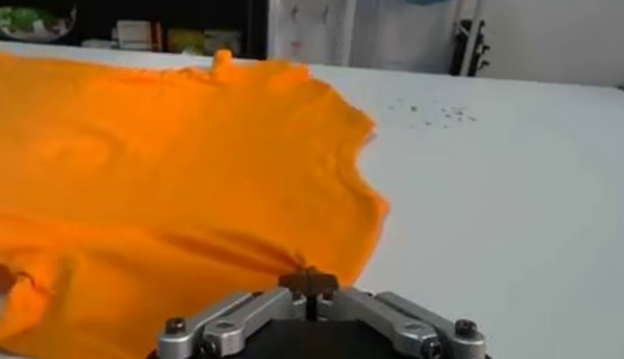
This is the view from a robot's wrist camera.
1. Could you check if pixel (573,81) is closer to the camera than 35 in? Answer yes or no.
no
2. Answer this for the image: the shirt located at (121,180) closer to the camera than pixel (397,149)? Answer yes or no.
yes
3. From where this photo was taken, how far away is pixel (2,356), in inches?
8.7 in
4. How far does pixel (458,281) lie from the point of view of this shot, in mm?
301 mm
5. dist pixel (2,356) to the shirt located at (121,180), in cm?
17.5 cm
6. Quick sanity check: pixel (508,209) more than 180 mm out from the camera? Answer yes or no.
yes
